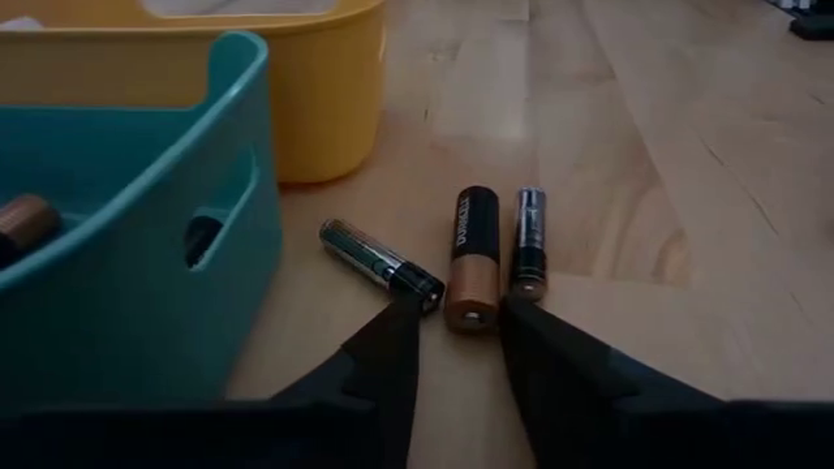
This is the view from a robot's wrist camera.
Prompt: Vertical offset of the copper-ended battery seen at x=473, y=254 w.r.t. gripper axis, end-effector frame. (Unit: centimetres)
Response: up: 1.2

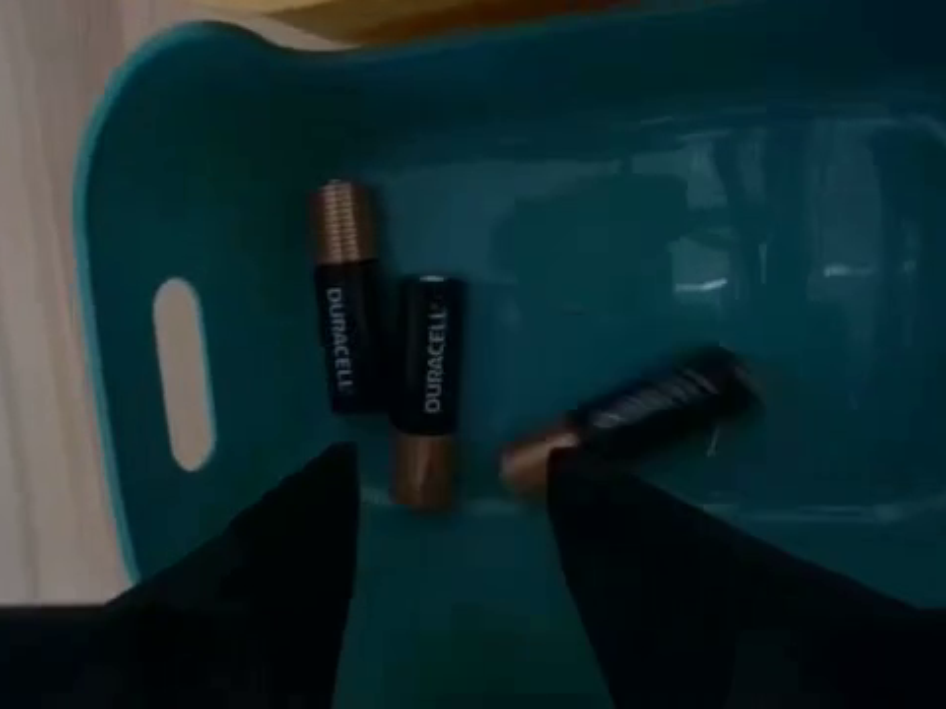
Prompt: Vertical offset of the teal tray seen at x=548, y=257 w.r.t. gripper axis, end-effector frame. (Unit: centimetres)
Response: up: 3.1

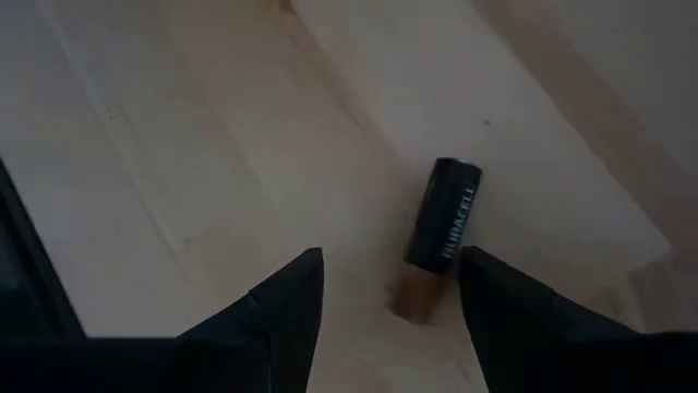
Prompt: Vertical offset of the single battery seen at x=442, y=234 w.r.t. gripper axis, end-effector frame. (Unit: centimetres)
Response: up: 1.4

